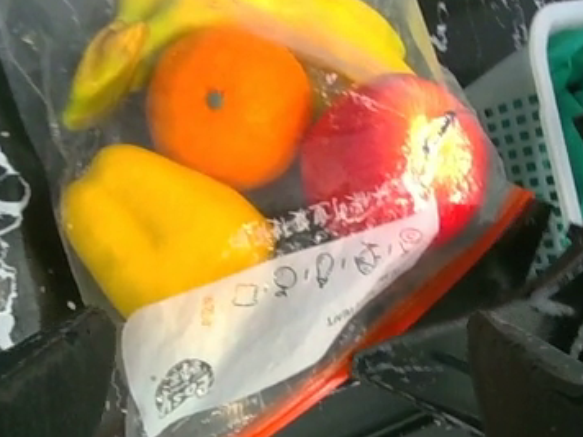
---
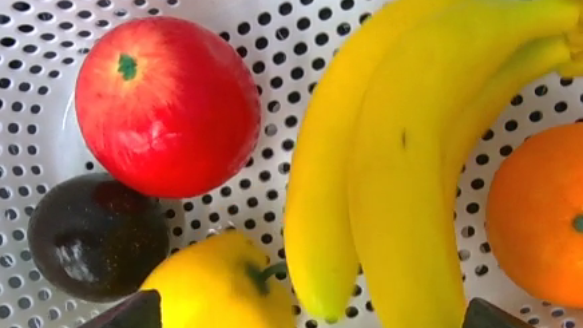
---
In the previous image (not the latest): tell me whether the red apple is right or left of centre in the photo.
Right.
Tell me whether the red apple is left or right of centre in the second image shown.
Left.
